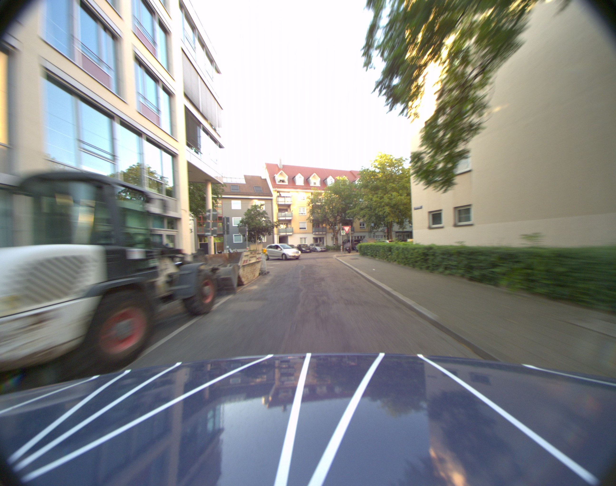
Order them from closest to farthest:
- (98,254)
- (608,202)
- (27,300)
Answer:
1. (27,300)
2. (98,254)
3. (608,202)

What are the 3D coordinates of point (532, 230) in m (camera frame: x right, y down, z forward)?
(9.18, -0.60, 8.88)

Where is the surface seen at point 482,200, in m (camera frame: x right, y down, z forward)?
(8.43, -2.20, 10.55)

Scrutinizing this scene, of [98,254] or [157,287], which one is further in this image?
[157,287]

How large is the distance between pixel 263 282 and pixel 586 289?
882 centimetres

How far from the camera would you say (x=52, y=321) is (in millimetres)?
2253

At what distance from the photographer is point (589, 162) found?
743cm

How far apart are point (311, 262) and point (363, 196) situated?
16485 mm

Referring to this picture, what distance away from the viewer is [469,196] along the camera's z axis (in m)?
11.1

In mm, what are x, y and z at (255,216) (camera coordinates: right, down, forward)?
(-8242, -4485, 33169)

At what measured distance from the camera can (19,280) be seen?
2.04 m

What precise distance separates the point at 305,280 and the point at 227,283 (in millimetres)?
4097

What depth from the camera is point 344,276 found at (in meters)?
10.6

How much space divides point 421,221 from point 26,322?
15541 mm

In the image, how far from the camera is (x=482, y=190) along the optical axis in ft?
34.6

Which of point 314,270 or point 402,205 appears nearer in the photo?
point 314,270

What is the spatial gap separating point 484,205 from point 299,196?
3373 cm

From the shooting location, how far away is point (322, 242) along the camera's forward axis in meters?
44.6

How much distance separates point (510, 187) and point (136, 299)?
44.0 feet

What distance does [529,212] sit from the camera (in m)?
8.93

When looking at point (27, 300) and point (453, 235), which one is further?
point (453, 235)

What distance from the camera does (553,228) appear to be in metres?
8.32

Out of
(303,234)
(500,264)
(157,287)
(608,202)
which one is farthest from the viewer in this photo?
(303,234)
